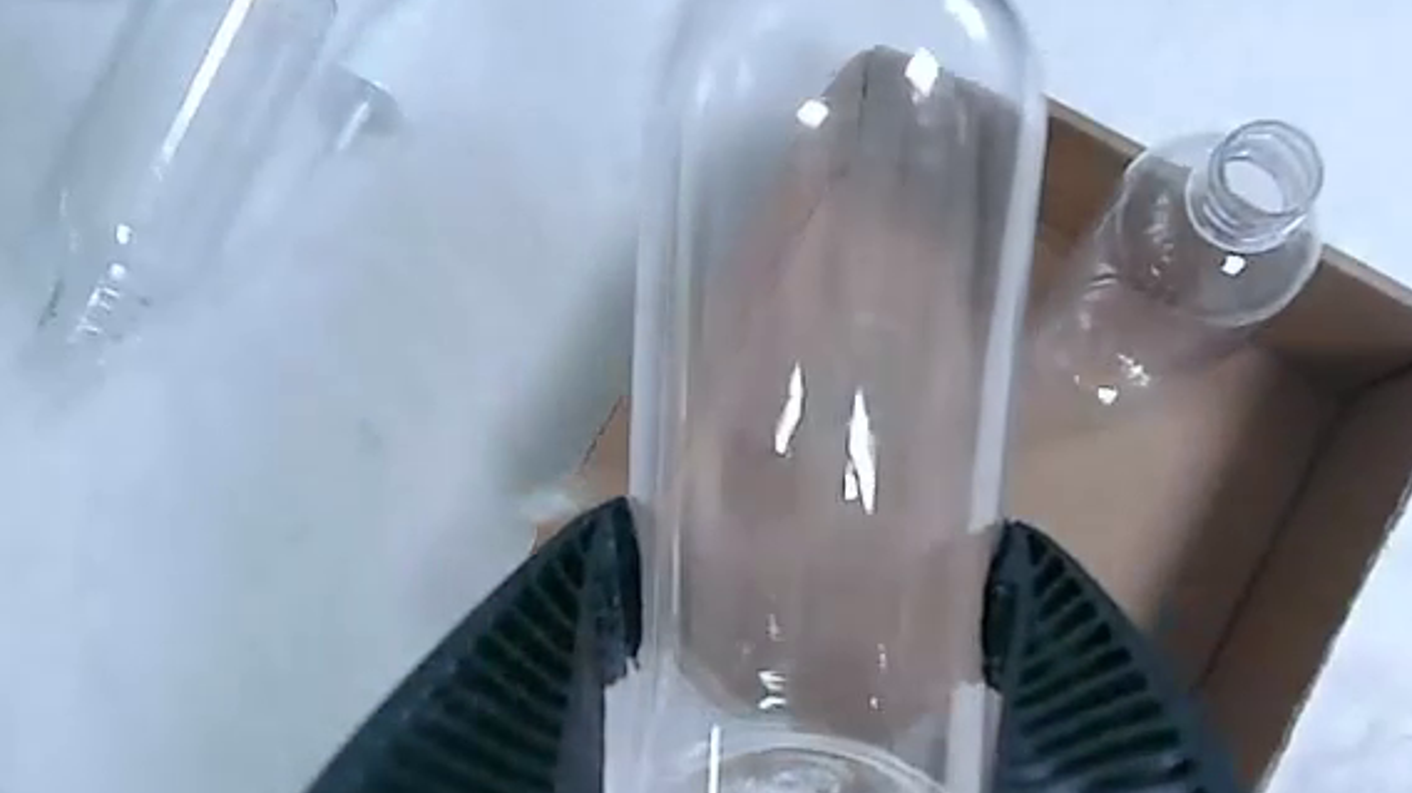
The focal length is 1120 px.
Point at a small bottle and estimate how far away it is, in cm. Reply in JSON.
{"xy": [1201, 249], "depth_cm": 20.3}
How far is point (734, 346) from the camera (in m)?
0.124
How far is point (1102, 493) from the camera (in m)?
0.296
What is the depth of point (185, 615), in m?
0.286
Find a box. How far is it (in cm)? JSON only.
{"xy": [1234, 510], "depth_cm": 29.5}
